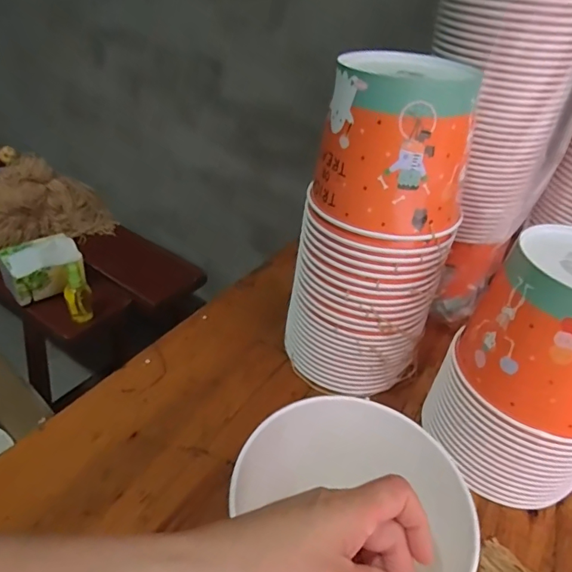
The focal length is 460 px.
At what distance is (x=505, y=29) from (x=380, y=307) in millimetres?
311

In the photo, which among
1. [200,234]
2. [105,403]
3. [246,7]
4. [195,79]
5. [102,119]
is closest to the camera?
[105,403]

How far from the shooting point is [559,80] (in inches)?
19.25

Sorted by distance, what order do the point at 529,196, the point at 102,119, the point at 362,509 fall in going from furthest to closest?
the point at 102,119 → the point at 529,196 → the point at 362,509

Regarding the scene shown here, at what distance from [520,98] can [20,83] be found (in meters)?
1.159

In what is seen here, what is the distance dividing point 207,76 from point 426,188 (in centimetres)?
71.4

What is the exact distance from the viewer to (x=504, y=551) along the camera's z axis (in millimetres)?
416

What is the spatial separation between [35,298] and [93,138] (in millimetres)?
569

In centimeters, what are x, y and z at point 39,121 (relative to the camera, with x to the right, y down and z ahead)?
(-64.0, -42.8, 120.7)

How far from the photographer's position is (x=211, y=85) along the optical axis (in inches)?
38.23

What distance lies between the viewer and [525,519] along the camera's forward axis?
455mm

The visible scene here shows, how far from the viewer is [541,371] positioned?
1.262 feet

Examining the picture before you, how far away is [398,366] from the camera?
1.796 ft

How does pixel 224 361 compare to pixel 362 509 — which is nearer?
pixel 362 509

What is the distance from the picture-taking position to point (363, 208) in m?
0.427

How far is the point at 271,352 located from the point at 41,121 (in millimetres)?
1003

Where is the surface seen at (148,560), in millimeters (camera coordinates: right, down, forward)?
(-63, 127, 214)

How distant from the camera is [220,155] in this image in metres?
1.037

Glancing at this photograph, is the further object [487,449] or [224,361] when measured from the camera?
[224,361]

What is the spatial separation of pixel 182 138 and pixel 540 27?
762mm

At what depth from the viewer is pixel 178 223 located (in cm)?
109.7

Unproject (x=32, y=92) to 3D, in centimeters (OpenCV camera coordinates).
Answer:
(-63.2, -48.3, 115.8)

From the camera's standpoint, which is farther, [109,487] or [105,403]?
[105,403]
